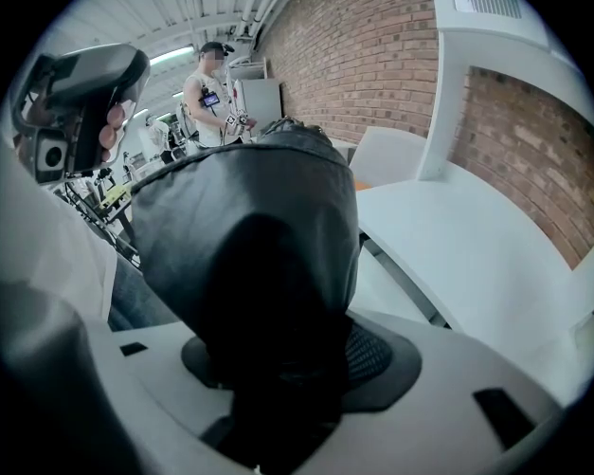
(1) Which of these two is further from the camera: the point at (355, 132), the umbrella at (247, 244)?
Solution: The point at (355, 132)
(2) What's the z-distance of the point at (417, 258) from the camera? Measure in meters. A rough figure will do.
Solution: 0.18 meters
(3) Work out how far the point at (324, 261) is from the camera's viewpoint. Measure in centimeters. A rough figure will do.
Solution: 7 centimeters
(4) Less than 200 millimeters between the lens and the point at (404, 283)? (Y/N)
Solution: N
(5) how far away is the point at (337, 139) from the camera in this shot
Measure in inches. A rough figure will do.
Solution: 40 inches
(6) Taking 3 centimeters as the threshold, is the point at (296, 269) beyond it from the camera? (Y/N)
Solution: Y
